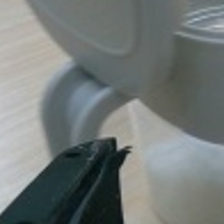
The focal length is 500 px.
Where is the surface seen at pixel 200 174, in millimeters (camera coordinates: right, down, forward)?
(29, 21, 163)

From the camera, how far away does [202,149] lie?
154 mm

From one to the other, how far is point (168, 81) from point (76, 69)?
0.03 m

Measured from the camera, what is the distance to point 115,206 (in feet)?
0.32

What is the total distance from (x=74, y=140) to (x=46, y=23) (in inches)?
1.32

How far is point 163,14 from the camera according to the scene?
9.9 cm

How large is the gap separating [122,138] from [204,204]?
0.10 meters

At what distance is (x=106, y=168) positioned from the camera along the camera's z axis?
0.309ft

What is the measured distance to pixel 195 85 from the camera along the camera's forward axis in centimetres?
13.5

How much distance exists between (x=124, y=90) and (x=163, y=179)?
0.07 m

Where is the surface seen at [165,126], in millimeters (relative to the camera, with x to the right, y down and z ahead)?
(17, 5, 161)

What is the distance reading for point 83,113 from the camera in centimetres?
13.8

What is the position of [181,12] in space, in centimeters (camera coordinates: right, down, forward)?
(1.4, -2.1, 10.3)

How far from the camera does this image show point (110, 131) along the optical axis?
27.0cm

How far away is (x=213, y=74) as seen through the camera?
130 millimetres

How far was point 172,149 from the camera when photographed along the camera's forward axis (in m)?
0.17

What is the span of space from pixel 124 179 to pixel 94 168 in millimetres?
149
